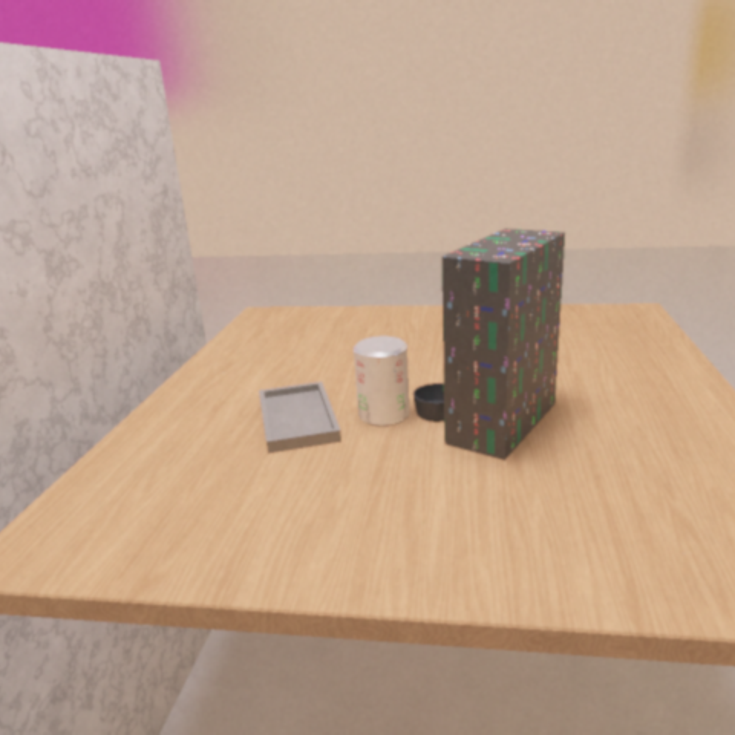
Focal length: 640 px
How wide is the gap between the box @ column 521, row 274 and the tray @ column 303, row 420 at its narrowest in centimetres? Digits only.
13.8
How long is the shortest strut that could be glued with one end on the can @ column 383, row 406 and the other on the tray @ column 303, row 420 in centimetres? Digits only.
3.6
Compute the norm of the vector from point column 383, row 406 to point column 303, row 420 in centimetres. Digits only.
11.9
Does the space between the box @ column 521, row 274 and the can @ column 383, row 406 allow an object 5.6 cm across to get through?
Yes
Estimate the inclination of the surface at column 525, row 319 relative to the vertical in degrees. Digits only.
0
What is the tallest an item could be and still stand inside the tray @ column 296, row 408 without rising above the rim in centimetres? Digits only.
1.1
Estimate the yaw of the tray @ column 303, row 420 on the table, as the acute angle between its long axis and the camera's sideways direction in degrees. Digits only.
78
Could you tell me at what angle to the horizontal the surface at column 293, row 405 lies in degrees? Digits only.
0
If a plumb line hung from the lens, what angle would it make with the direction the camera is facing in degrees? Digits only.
68
